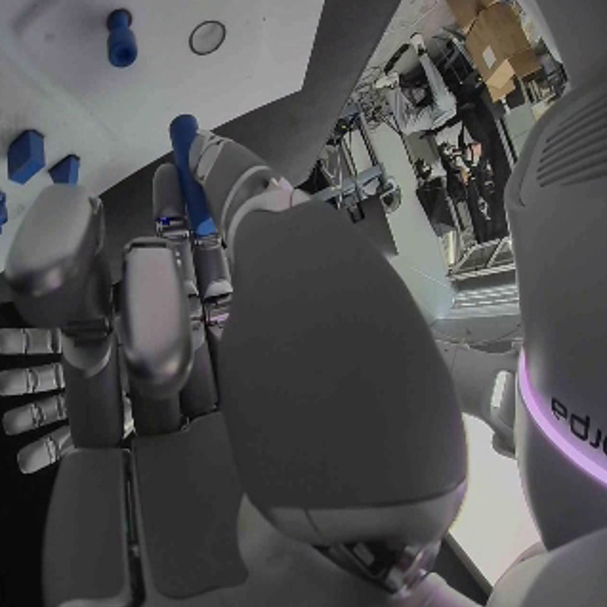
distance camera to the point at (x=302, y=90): 8.9 in
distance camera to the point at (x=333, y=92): 10.2 in
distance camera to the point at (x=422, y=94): 92.6 in
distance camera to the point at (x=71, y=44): 2.2 in
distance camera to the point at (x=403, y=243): 126.0 in
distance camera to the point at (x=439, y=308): 134.6 in
